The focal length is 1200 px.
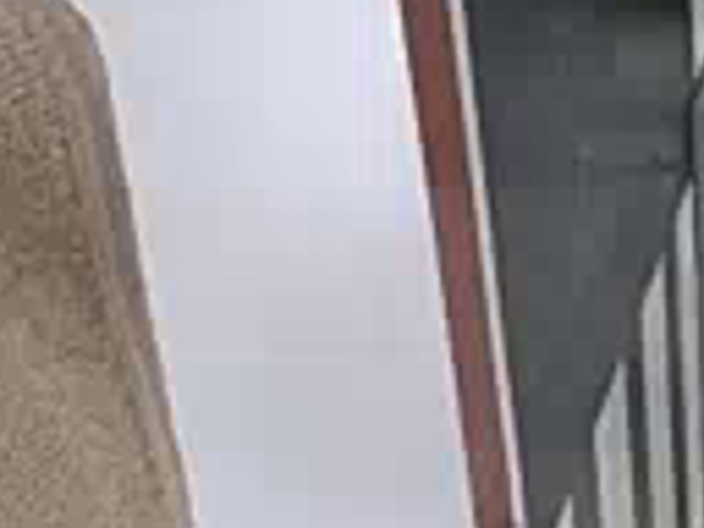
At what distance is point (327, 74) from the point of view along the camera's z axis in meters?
0.348

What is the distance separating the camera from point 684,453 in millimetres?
5266

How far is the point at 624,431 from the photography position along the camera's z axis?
167.99 inches

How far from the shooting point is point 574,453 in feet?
12.208

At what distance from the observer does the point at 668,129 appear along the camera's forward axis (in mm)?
4716

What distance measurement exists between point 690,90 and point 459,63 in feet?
8.083

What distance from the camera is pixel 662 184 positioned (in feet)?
15.203

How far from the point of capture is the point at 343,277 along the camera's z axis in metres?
0.362

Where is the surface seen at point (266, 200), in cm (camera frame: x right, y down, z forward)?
(-2.4, -1.7, 32.1)

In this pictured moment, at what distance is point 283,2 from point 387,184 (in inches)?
3.24

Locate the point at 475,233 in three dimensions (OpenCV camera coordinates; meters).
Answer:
(0.279, -0.069, 2.856)

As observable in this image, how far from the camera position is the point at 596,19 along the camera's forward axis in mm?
3754

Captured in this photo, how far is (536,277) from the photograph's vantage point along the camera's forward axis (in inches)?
131.39

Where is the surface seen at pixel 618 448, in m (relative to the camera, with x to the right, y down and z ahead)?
(0.901, 0.637, 4.221)
